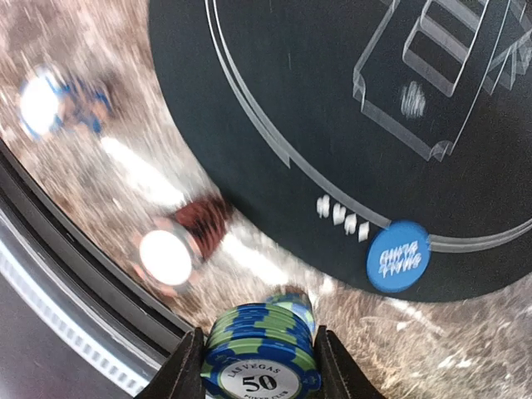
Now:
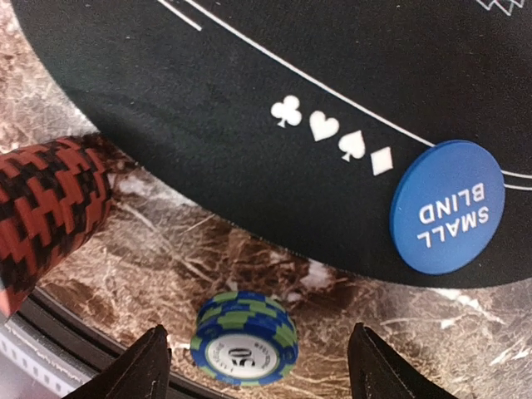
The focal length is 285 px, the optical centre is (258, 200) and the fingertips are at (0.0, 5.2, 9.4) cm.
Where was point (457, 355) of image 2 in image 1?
[411, 352]
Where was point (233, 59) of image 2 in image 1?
[303, 178]
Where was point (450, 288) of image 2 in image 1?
[402, 300]
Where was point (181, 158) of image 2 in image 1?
[271, 219]
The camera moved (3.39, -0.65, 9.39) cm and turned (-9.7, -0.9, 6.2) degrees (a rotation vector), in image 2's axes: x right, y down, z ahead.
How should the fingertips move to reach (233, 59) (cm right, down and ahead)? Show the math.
Match in image 1: (303, 178)
Lens distortion: noticeable, but triangulation still works here
Corrected for the turn = (303, 178) rotated by (9.7, 0.9, -6.2) degrees = (304, 123)
Parallax in x = 304 - 233 = 71 px
Pixels from centre = 304 - 258 = 46 px
Depth = (focal length * move right - pixels from centre * move ahead) / parallax = (285 * 3.39 - 46 * 9.39) / 71 = (966.15 - 431.94) / 71 = 534.21 / 71 = 7.5 cm
Right of the camera: about -0.7 cm
Down from the camera: about -4.1 cm
From the fingertips = (right, down, depth) - fingertips = (-0.7, -4.1, 7.5) - (0.0, 5.2, 9.4) = (-0.7, -9.3, -1.9) cm
Is that point where the fingertips would close? no
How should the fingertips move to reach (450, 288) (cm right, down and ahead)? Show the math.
Match in image 1: (402, 300)
Lens distortion: noticeable, but triangulation still works here
Corrected for the turn = (402, 300) rotated by (9.7, 0.9, -6.2) degrees = (409, 233)
Parallax in y = 233 - 288 = -55 px
Pixels from centre = 233 - 200 = 33 px
Depth = (focal length * move down - pixels from centre * move ahead) / parallax = (285 * (-0.65) - 33 * 9.39) / (-55) = (-185.25 - 309.87) / (-55) = -495.12 / (-55) = 9.0 cm
Right of the camera: about 7.5 cm
Down from the camera: about 3.5 cm
From the fingertips = (right, down, depth) - fingertips = (7.5, 3.5, 9.0) - (0.0, 5.2, 9.4) = (7.5, -1.7, -0.4) cm
Is that point where the fingertips would close? no
